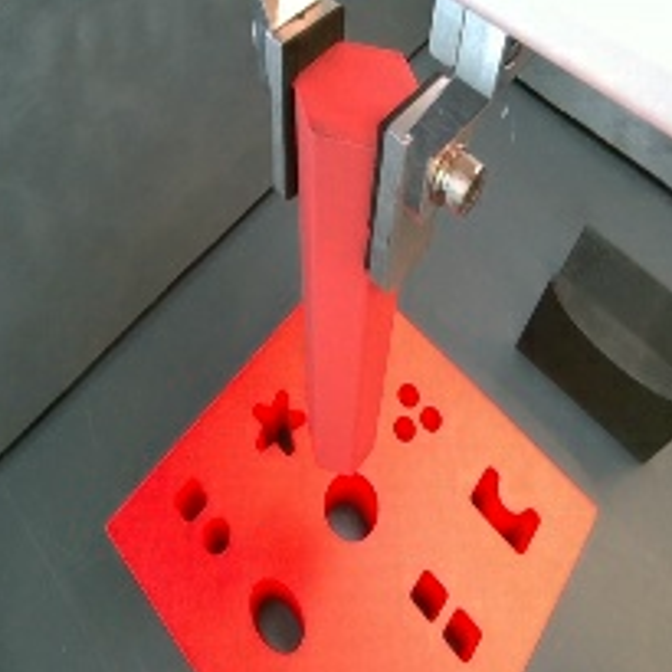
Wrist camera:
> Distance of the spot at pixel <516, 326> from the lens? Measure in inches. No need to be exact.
18
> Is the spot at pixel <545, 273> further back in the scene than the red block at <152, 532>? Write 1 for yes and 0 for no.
1
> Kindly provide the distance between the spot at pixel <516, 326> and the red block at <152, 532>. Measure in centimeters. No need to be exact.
32
